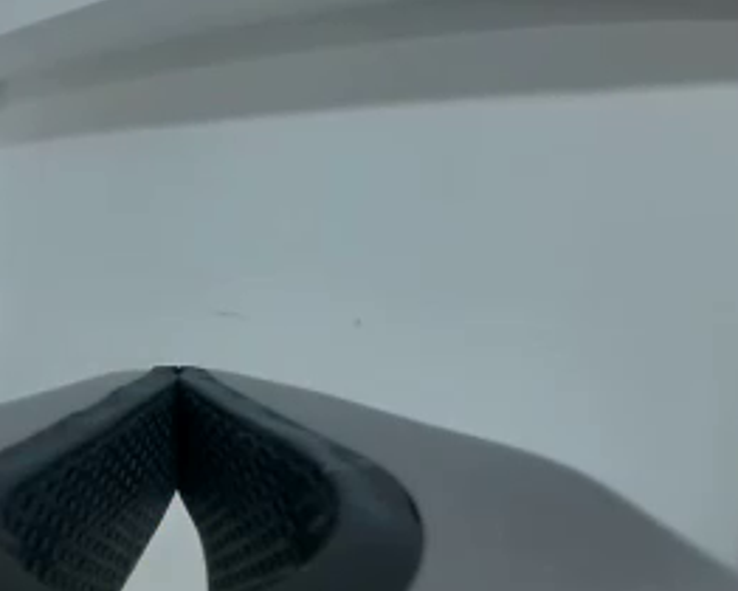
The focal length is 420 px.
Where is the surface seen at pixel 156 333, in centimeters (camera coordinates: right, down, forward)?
(-30.4, 7.1, 59.3)

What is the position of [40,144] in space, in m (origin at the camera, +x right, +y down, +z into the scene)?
(-0.586, -0.250, 0.582)

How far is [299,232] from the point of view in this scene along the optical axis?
568 mm

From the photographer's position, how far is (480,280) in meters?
0.560

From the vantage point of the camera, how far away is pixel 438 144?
21.58 inches

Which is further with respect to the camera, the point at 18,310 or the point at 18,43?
the point at 18,310

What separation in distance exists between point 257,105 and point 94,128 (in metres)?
0.306

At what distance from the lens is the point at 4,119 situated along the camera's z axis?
0.583 meters

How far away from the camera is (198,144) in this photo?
22.23 inches

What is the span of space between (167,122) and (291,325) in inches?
14.21

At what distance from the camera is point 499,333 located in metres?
0.565

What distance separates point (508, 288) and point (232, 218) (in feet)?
1.208

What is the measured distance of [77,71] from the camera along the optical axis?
56.3cm

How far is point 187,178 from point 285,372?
31.1 centimetres

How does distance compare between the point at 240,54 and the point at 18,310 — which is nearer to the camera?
the point at 240,54

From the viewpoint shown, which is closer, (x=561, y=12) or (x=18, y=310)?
(x=561, y=12)

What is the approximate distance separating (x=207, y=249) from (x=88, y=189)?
0.816ft

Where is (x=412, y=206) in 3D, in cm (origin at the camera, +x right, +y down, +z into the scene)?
(5.8, -10.9, 55.7)

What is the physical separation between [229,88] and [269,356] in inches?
15.43

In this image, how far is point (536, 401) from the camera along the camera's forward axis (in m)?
0.569

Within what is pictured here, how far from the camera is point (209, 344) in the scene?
58.9 cm
